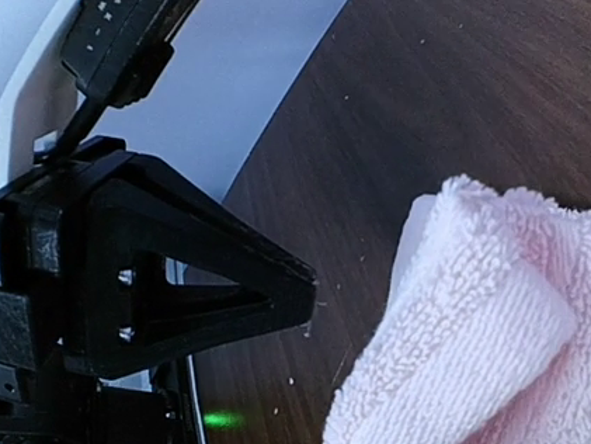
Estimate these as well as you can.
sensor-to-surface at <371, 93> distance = 252 millimetres.
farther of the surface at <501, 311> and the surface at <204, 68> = The surface at <204, 68>.
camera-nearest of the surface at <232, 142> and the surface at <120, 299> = The surface at <120, 299>.
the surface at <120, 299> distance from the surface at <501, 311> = 103 millimetres.
